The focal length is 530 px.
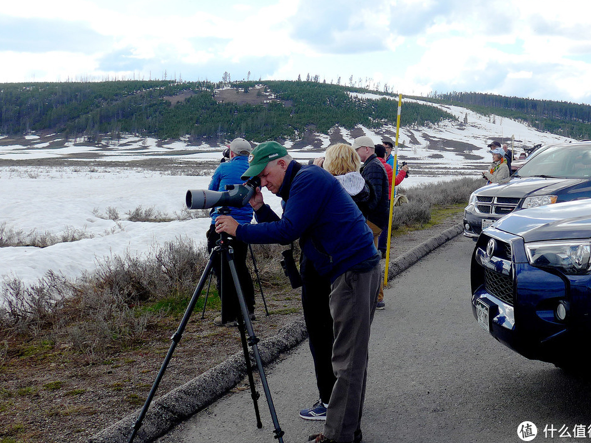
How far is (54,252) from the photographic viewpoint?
9.19 m

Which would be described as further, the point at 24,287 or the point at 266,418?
the point at 24,287

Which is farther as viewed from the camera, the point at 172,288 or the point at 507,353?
the point at 172,288

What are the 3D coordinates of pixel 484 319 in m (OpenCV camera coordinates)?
(1.31, 0.68, 3.69)

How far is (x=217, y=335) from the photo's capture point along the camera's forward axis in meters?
5.41

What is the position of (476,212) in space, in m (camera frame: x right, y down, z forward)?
(3.33, -0.16, 9.76)

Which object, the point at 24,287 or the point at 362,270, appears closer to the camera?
the point at 362,270

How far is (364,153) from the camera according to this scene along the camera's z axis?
6.01 m

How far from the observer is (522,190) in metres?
8.84

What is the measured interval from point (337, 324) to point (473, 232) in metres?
7.46

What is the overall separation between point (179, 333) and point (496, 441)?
2.08 meters

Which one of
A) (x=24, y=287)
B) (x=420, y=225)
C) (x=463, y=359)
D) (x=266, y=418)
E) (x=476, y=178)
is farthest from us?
(x=476, y=178)

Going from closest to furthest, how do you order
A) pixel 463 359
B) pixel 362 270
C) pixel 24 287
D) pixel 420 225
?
pixel 362 270, pixel 463 359, pixel 24 287, pixel 420 225

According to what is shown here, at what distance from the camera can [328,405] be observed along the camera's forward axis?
328cm

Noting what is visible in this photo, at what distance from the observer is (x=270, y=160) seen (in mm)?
3217

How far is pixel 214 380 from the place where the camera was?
4.11 meters

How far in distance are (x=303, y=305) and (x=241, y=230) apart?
72 centimetres

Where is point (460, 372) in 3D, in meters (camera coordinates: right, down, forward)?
(1.36, 1.25, 4.39)

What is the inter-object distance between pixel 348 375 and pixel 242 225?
1107mm

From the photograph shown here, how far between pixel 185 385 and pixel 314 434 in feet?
3.59

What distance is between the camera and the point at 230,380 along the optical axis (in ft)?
13.9

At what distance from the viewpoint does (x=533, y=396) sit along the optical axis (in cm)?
387

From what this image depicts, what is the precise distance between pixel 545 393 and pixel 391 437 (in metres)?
1.31
